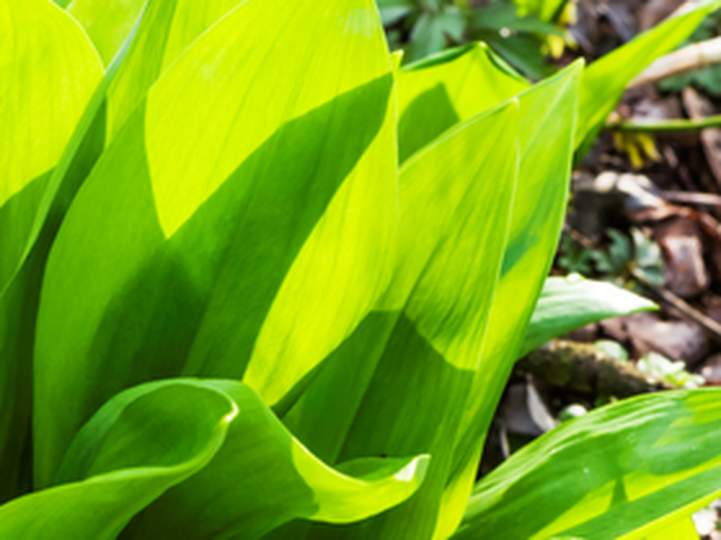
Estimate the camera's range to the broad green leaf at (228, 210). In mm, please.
Approximately 369 mm.

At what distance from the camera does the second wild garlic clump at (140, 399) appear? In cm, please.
Close to 35.8 cm.

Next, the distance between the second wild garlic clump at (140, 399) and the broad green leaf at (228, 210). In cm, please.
About 4.4 cm apart.

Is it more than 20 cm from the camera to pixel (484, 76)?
yep

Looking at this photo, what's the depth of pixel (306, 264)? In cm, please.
It's about 37.3 cm away.

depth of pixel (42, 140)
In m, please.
Approximately 0.380 m.

